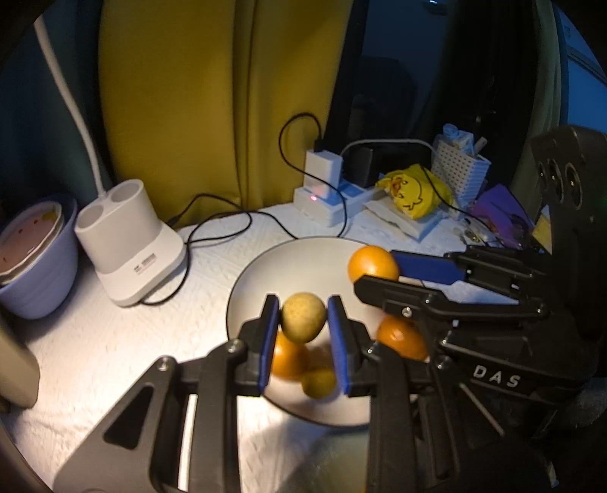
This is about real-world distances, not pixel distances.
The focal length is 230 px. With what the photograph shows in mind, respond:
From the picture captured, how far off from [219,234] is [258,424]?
0.213 meters

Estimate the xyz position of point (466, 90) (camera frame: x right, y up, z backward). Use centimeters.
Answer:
(66.2, 62.4, -59.6)

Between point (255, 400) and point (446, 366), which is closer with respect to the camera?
point (446, 366)

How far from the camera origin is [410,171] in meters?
0.341

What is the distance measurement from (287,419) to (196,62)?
29.8 cm

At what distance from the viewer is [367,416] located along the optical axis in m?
0.117

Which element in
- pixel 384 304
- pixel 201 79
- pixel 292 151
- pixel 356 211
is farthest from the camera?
pixel 356 211

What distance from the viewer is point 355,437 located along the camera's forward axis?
0.117 meters

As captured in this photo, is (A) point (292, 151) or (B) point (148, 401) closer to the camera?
(B) point (148, 401)

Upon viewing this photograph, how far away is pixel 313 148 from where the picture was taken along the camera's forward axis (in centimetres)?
29.0

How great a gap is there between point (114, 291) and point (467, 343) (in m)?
0.265

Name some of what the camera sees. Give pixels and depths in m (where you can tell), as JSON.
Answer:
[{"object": "lilac bowl", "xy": [47, 283]}, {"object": "white plate", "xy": [288, 258], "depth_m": 0.222}, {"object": "small yellow fruit", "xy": [319, 383], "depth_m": 0.129}, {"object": "yellow duck bag", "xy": [414, 193], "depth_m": 0.297}, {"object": "white basket", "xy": [459, 167], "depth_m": 0.349}, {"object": "small yellow-green fruit", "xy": [304, 317], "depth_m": 0.111}]

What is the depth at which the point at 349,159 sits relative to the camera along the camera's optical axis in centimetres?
33.7

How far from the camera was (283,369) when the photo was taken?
0.439 feet

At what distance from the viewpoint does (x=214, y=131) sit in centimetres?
21.1

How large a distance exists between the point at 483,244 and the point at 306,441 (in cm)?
38.2

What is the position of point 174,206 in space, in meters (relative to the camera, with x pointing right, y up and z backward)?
(-0.158, 0.049, -0.255)

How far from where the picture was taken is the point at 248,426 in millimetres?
120
